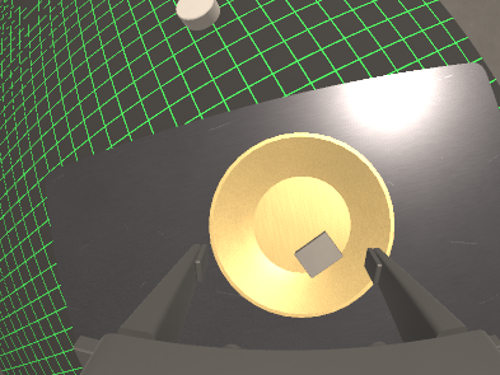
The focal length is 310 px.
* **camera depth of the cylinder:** 257 mm.
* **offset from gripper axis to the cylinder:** Left 78 mm, then up 157 mm.
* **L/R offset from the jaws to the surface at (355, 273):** Right 58 mm.
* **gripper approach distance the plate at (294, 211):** 114 mm.
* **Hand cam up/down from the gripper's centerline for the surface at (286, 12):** Up.
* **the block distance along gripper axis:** 84 mm.
